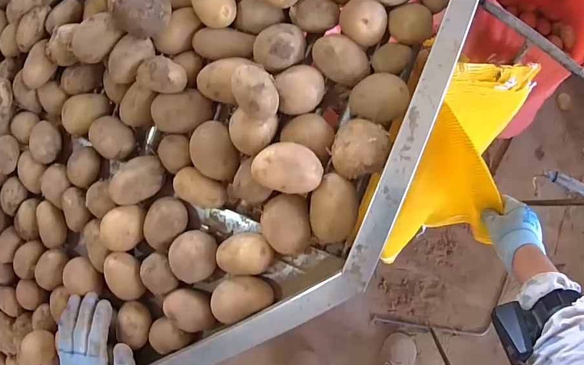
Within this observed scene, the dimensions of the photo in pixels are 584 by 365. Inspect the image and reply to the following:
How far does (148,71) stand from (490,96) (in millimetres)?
446

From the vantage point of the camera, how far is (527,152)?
104.4 centimetres

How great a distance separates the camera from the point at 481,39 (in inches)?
21.61

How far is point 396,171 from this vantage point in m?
0.32

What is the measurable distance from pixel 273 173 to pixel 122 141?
199 millimetres

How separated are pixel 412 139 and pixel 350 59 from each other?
9.4 cm

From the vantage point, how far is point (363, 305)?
42.72 inches

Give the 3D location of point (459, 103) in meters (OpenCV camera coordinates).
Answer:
(0.227, -0.110, 0.503)

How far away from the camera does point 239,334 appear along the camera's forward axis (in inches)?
13.51

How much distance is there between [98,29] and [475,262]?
108.5cm

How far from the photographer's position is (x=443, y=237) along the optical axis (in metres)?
1.07

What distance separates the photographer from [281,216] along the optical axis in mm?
355

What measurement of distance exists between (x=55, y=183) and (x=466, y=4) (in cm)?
48.6

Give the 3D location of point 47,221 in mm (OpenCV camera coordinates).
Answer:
(-305, 44, 422)

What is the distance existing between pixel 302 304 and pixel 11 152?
1.363 feet

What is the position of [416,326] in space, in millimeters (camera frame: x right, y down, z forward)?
(348, 414, 1044)

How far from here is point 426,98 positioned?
31.8 cm

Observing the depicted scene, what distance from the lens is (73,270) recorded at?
40.8 centimetres
